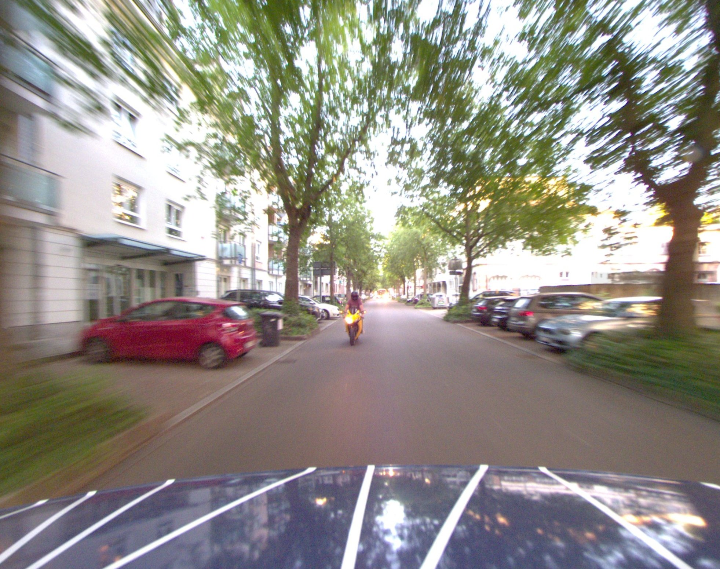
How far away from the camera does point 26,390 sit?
131 inches

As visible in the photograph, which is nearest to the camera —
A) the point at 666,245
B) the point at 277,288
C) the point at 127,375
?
the point at 666,245

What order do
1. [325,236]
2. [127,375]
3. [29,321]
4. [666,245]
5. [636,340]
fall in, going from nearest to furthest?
[666,245] → [636,340] → [127,375] → [29,321] → [325,236]

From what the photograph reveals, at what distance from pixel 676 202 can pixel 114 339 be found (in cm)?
1064

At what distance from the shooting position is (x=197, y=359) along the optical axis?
7.23 metres

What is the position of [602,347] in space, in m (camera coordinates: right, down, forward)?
(4.81, 1.25, 6.41)

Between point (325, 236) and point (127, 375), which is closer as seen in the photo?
point (127, 375)

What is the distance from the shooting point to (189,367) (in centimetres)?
767

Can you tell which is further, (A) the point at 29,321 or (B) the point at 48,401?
(A) the point at 29,321

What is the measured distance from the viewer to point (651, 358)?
5629 mm

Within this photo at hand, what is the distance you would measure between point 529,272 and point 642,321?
27699mm

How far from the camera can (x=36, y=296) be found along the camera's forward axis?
9.14 meters

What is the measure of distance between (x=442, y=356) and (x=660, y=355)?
4.45m

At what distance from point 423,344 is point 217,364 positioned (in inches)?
246

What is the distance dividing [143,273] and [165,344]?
407 inches

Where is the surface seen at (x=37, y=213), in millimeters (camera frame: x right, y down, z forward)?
(-7918, -1725, 8586)

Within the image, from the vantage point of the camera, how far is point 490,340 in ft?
39.0

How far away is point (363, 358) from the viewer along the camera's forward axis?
872 cm

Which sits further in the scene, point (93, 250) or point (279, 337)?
point (93, 250)

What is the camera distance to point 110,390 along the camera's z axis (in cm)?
583

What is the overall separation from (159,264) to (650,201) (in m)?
18.3

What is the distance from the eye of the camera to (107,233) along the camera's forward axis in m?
11.7

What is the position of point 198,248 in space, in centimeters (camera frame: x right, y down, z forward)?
(-825, -179, 1745)
